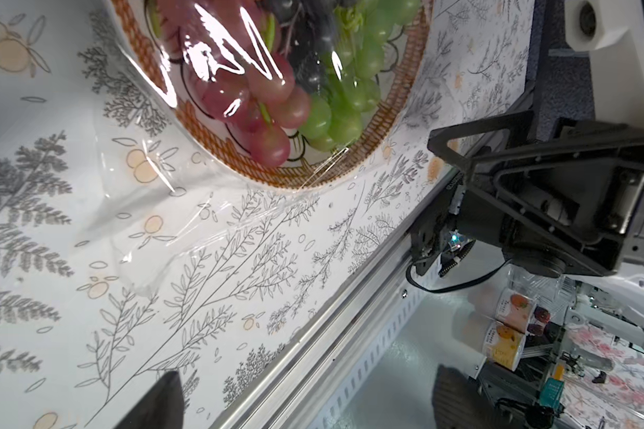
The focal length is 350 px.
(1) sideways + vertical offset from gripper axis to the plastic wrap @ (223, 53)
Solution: left by 2.9 cm, up by 7.1 cm
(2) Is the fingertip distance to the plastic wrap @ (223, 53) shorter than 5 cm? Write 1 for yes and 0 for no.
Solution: 0
